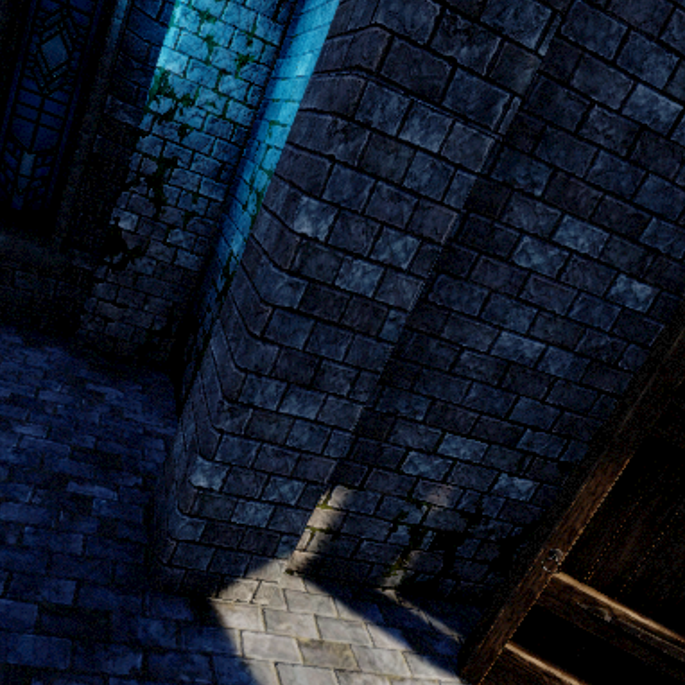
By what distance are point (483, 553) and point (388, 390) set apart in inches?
66.1

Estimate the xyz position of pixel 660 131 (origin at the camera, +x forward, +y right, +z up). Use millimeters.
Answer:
(3505, 1737, 1187)

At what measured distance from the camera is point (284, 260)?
2773 mm

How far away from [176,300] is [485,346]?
3.28m

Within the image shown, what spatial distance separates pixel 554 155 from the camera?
3350 mm

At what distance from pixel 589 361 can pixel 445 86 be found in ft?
7.08

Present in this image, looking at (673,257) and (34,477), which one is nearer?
(34,477)

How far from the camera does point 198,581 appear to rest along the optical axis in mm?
3386

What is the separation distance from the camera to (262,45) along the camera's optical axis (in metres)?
5.05

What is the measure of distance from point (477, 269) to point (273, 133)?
7.84 feet

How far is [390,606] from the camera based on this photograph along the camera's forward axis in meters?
4.20

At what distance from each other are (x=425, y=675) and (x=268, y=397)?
2125mm

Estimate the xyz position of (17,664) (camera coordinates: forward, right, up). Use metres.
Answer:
(2.52, -1.53, -1.51)

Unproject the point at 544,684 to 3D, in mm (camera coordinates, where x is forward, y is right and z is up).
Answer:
(3769, 1177, -2060)

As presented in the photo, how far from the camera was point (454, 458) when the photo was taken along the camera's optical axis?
4.02m

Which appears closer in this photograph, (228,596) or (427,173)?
(427,173)

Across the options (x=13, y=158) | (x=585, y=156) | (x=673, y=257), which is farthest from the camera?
(x=13, y=158)

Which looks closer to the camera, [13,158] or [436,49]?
[436,49]

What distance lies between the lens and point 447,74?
2677 mm

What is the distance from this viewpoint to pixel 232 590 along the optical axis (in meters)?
3.49

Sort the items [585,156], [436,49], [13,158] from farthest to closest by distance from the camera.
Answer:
[13,158], [585,156], [436,49]

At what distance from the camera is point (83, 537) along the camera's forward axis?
11.2 ft

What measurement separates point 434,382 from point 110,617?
2317mm
